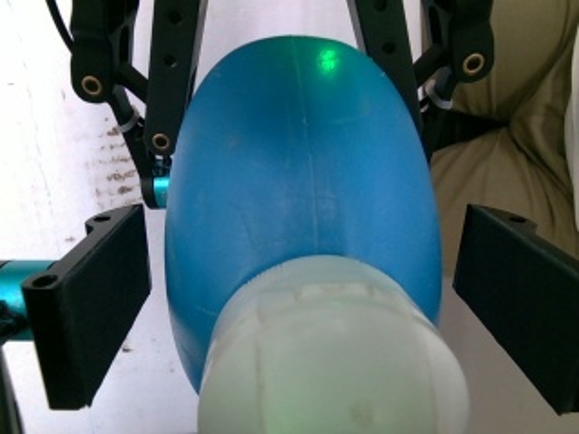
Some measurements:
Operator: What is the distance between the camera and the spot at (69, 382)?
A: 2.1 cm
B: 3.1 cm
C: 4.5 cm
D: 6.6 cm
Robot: D
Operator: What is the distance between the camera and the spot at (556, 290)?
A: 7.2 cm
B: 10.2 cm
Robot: A
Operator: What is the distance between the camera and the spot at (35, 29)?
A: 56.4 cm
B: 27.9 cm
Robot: B
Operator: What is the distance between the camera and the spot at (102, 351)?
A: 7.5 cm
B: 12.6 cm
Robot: A
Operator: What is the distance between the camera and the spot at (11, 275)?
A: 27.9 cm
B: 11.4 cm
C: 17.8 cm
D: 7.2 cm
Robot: D
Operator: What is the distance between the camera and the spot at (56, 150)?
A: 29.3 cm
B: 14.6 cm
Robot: A
